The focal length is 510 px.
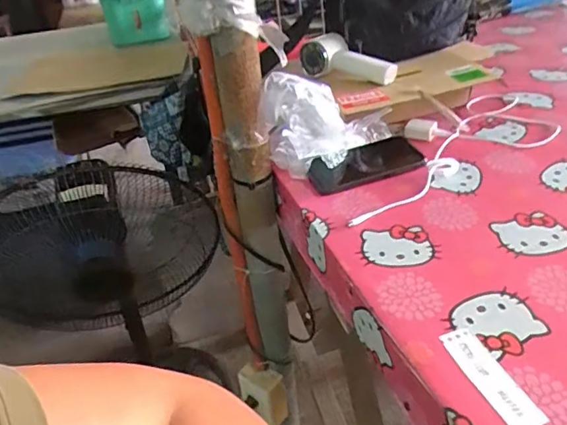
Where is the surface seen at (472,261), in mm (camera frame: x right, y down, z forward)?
(206, 53, 557)

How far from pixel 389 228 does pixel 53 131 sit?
121.3cm

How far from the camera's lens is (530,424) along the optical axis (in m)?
0.399

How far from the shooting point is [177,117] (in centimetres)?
126.1

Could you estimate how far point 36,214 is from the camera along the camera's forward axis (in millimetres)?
1593

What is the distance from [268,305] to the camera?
2.941 feet

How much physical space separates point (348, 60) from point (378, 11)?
88mm

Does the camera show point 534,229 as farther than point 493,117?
No

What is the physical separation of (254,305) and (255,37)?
1.516 ft

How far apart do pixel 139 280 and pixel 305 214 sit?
0.508 metres

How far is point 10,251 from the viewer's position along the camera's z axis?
1653 millimetres

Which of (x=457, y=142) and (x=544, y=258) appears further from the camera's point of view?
(x=457, y=142)

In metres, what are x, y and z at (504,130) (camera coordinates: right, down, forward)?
(0.340, -0.125, 0.785)

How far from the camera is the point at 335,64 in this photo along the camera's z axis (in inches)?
33.19

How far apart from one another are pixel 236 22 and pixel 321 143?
0.674 ft

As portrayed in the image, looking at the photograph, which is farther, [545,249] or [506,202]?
[506,202]

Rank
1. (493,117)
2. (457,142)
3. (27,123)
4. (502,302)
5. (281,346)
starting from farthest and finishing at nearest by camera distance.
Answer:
(27,123), (281,346), (493,117), (457,142), (502,302)

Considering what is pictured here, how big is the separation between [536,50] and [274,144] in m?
0.677

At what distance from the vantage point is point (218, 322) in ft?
5.117

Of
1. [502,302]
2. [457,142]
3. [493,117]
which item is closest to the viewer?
[502,302]

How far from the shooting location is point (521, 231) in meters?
0.585

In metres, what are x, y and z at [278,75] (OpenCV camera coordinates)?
(-0.007, -0.176, 0.658)

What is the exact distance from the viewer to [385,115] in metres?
0.747
